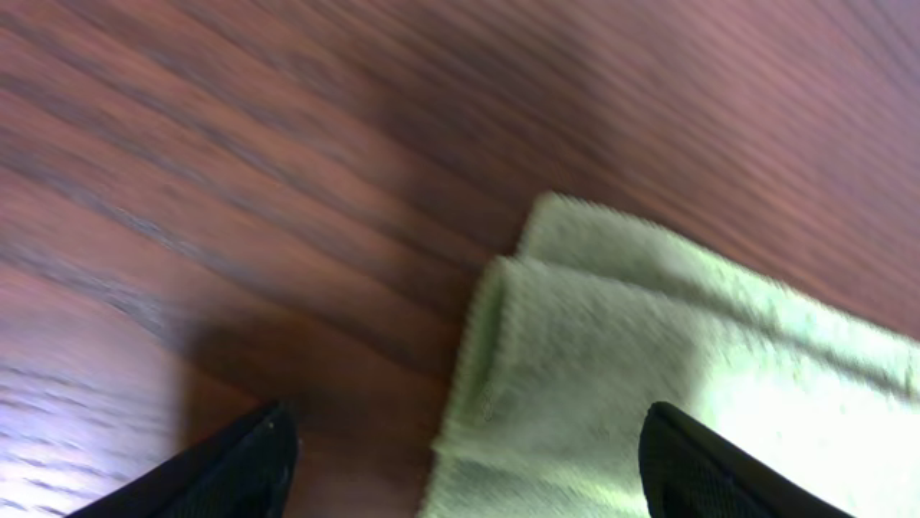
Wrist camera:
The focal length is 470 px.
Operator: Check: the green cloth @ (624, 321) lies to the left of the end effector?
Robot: nope
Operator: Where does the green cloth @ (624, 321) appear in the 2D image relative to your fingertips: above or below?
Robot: above
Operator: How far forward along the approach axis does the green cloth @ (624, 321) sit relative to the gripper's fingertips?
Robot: 4 centimeters
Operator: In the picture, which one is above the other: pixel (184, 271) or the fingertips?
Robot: pixel (184, 271)
